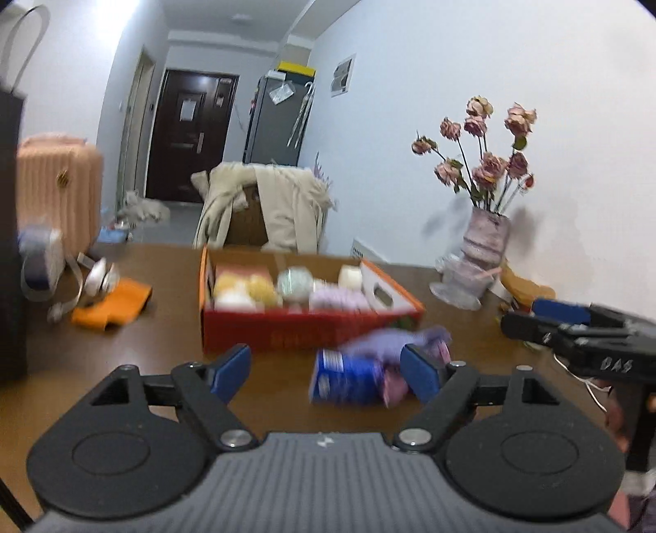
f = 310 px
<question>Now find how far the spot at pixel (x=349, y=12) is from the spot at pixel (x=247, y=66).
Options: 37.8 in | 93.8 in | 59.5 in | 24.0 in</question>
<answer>93.8 in</answer>
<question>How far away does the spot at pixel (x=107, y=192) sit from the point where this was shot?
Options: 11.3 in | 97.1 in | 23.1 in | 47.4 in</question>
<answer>97.1 in</answer>
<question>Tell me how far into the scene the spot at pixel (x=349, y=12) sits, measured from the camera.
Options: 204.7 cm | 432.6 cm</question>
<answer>204.7 cm</answer>
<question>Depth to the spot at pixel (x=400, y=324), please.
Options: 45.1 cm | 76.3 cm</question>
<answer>45.1 cm</answer>
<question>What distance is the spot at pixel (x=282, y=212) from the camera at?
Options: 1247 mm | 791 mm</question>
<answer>1247 mm</answer>
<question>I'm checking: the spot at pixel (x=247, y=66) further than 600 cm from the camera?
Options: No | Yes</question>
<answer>No</answer>
